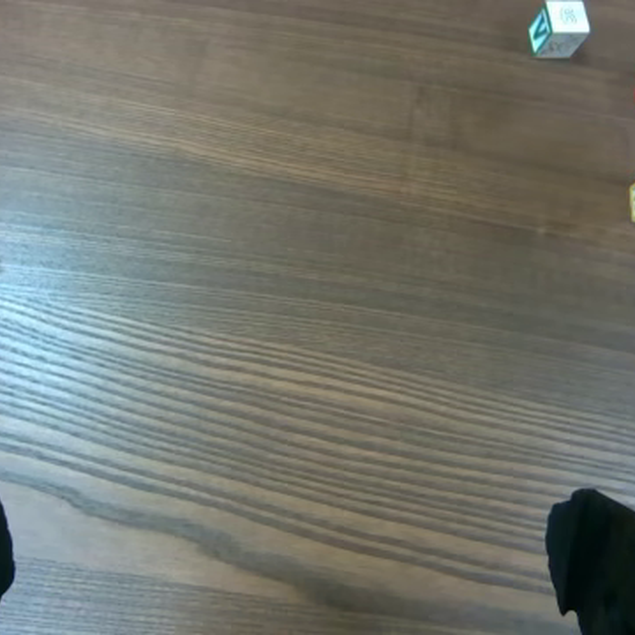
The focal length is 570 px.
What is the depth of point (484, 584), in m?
0.35
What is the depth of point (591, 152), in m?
0.44
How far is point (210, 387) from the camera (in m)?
0.36
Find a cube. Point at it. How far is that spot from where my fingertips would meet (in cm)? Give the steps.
Where the fingertips would meet: at (283, 521), depth ≈ 9.5 cm
Cube: at (560, 27), depth ≈ 42.7 cm
Forward = object depth − fingertip depth = 42.7 − 9.5 = 33.2 cm
Right of the fingertips ≈ 20.5 cm
Down from the fingertips ≈ -25.3 cm
Distance = √(forward² + right² + down²) = √(33.2² + 20.5² + (-25.3)²) = 46.5 cm
